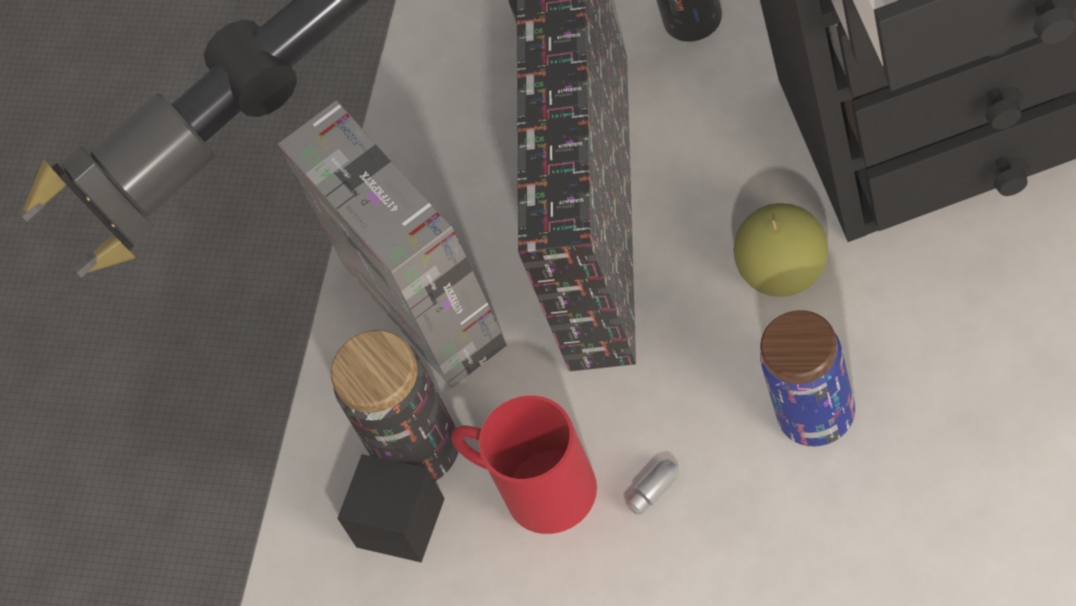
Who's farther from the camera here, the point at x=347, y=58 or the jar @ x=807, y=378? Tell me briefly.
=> The point at x=347, y=58, I'd say.
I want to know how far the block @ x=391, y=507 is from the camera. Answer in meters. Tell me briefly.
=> Estimated at 2.15 m.
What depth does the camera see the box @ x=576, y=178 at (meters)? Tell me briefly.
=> Estimated at 2.09 m.
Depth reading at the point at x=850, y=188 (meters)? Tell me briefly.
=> 2.18 m from the camera.
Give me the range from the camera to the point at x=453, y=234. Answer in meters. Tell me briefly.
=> Depth: 2.10 m.
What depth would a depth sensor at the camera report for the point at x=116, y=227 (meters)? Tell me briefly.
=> Somewhere near 2.26 m.
